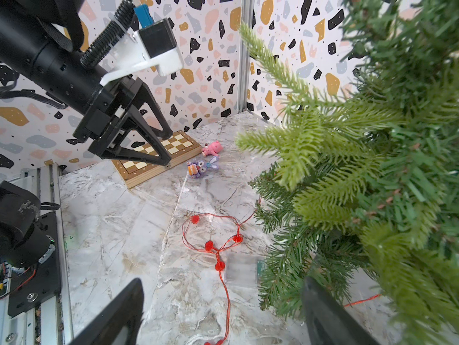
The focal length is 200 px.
Q: Project the fingertip-to-tree vector onto the approach axis: how long is it? Roughly is fine.
A: 4 cm
Q: Would the gripper have to move left or right to meet the tree?
A: right
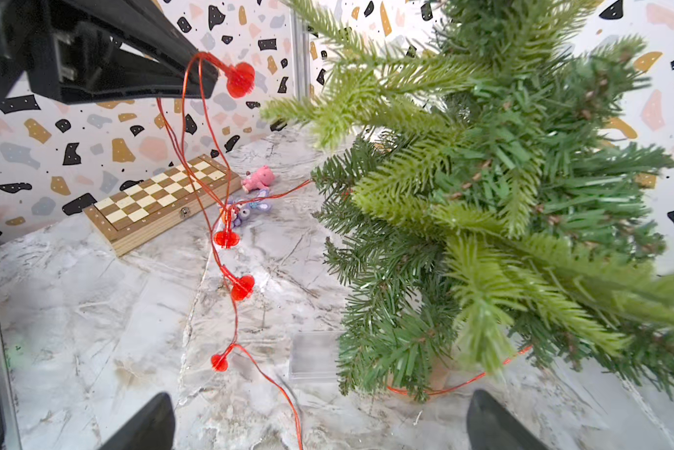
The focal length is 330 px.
Q: Project the fingertip-to-tree vector onto the approach axis: how long is it? Roughly is fine.
A: 7 cm
Q: Would the gripper have to move left or right to meet the tree?
A: right
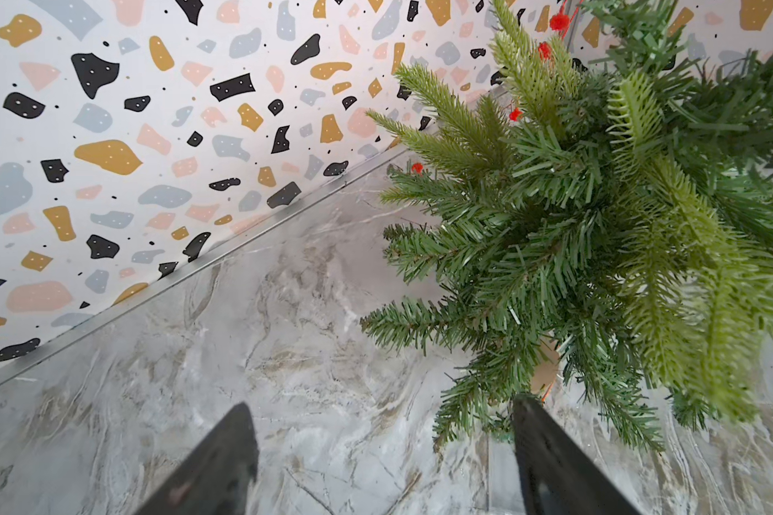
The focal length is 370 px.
Q: Project the fingertip-to-tree vector onto the approach axis: how long is it? Roughly is fine.
A: 9 cm
Q: Would the gripper have to move left or right to meet the tree?
A: right
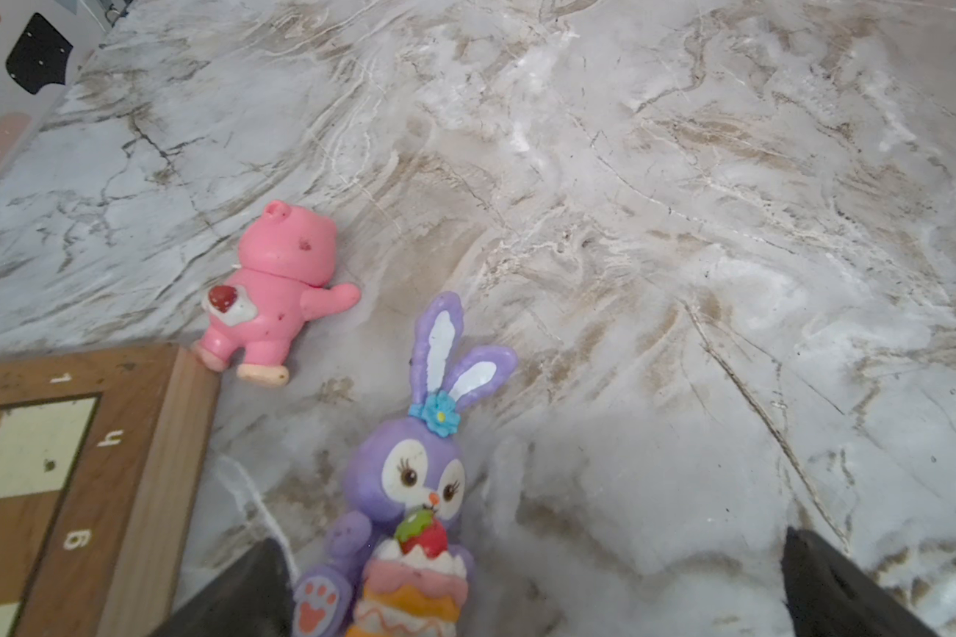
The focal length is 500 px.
Q: Project the fingertip-to-chessboard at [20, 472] vector onto the approach axis: how long is it? Roughly is fine.
A: 4 cm
Q: Would the gripper have to move left or right to meet the purple rabbit toy at [388, 588]?
A: left
